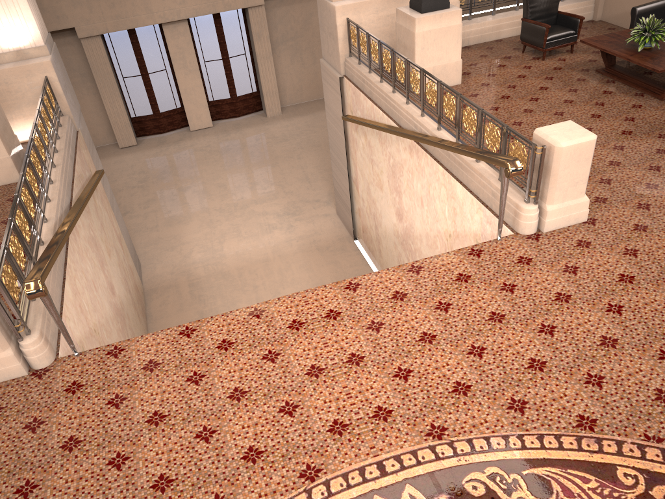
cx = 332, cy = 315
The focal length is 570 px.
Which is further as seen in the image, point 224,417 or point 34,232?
point 34,232

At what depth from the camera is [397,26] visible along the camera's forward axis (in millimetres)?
7886

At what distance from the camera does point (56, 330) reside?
4.71 metres

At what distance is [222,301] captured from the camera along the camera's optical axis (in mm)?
9687

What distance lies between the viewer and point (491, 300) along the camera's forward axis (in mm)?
4480

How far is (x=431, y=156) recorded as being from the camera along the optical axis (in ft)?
21.1

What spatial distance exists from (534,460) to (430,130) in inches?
165

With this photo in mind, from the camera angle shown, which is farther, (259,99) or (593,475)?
(259,99)

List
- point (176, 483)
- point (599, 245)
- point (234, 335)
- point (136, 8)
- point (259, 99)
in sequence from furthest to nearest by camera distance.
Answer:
1. point (259, 99)
2. point (136, 8)
3. point (599, 245)
4. point (234, 335)
5. point (176, 483)

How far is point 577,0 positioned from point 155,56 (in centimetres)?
988

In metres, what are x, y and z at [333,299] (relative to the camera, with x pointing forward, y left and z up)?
(4.69, -0.01, 0.13)

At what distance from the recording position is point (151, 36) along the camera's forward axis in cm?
1406

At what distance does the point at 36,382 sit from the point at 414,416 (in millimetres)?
2822

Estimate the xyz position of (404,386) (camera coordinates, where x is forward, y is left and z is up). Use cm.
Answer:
(390, -49, -49)

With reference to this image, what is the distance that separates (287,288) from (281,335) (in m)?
5.40

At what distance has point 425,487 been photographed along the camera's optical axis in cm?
331

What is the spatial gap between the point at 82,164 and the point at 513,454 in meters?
6.81

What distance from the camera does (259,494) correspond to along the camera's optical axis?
11.1 ft

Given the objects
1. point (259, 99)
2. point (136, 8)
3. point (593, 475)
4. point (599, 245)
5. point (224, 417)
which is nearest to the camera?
point (593, 475)

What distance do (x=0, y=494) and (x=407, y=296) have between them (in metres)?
3.14

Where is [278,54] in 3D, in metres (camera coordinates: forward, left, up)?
(15.33, 1.44, 6.99)

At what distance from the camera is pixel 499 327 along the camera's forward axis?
13.9 feet
